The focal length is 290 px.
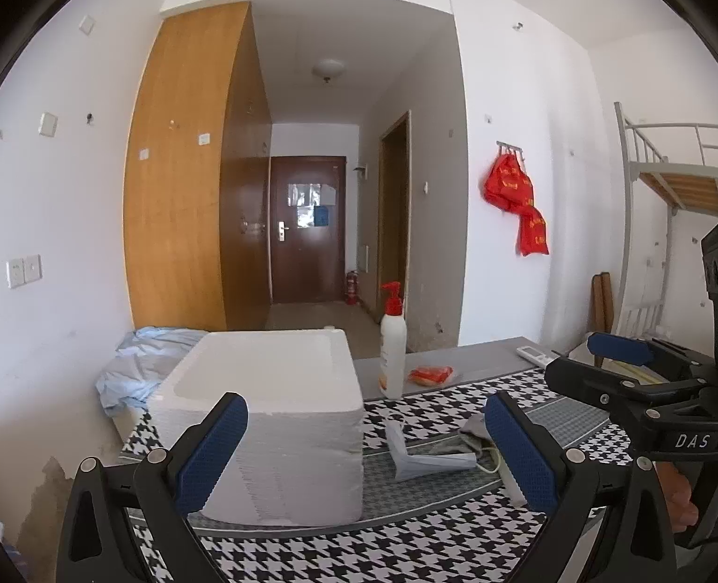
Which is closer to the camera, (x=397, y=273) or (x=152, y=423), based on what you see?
(x=152, y=423)

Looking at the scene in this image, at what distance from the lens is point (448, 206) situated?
5.331ft

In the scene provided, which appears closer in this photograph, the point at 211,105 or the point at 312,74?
the point at 211,105

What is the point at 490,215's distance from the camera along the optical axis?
1.447m

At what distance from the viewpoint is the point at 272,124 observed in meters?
3.379

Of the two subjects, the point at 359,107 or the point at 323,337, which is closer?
the point at 323,337

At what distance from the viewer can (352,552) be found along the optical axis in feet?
0.631

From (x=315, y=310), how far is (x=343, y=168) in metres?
1.982

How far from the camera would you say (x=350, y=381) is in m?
0.233

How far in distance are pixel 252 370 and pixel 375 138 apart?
3205mm

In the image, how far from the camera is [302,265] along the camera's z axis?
388.3 centimetres

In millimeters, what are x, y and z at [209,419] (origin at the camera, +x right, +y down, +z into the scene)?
(-52, 43, 83)

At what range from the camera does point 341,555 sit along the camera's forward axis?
18.8cm

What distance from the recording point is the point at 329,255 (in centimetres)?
394.8

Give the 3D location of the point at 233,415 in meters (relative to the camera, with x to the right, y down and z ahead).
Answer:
(-0.047, 0.045, 0.093)

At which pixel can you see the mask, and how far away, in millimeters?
[428, 456], 278 millimeters

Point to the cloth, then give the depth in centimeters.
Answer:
(470, 433), 32.5 centimeters

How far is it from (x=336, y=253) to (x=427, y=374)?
139.36 inches

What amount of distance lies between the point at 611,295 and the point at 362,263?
9.501ft
